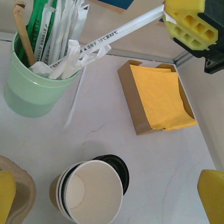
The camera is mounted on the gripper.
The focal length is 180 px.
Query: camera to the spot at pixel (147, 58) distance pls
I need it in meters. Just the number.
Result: 0.704
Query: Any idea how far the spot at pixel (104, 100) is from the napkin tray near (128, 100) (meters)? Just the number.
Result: 0.075
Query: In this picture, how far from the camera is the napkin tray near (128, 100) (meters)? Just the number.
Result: 0.523
